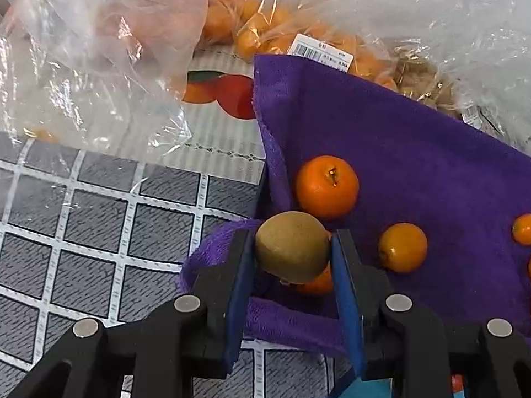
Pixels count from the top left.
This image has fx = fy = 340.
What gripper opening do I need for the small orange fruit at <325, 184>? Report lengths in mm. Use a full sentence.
Side to side, the width of the small orange fruit at <325, 184> is about 41 millimeters.

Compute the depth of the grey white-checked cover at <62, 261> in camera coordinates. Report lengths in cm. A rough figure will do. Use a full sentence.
Measured from the camera, the grey white-checked cover at <62, 261> is 16 centimeters away.

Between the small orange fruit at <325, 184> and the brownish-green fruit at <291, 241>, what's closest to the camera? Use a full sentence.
In this photo, of the small orange fruit at <325, 184> and the brownish-green fruit at <291, 241>, the one closer to the camera is the brownish-green fruit.

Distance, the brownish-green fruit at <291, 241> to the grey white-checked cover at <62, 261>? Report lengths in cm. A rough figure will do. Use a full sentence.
The brownish-green fruit at <291, 241> and the grey white-checked cover at <62, 261> are 15 centimeters apart.

